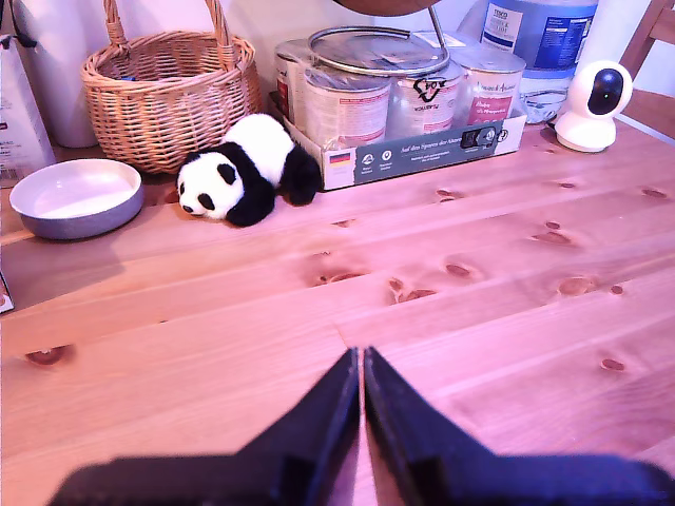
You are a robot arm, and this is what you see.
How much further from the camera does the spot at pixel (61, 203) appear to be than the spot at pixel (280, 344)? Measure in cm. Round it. ~11 cm
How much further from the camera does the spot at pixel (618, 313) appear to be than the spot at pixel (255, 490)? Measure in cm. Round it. ~38 cm
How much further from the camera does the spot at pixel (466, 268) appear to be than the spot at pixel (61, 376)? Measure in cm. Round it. ~12 cm
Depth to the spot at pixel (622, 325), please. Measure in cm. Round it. ~42 cm
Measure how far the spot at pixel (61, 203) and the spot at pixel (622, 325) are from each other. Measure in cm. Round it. ~55 cm
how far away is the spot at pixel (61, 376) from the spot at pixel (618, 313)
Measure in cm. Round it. ~46 cm
